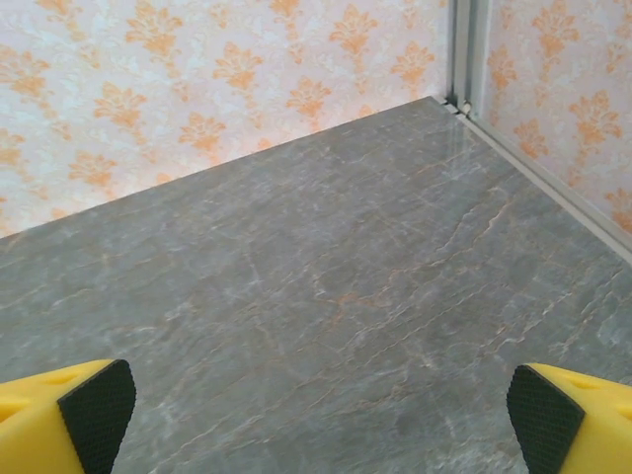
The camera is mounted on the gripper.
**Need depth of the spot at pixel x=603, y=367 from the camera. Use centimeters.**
23.7 centimetres

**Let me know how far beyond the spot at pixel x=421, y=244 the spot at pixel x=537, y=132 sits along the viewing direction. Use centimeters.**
9.9 centimetres

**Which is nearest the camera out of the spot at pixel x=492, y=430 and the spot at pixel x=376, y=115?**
The spot at pixel x=492, y=430

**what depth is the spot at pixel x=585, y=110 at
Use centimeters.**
36.3 centimetres

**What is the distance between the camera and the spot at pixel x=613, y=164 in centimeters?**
35.1 centimetres

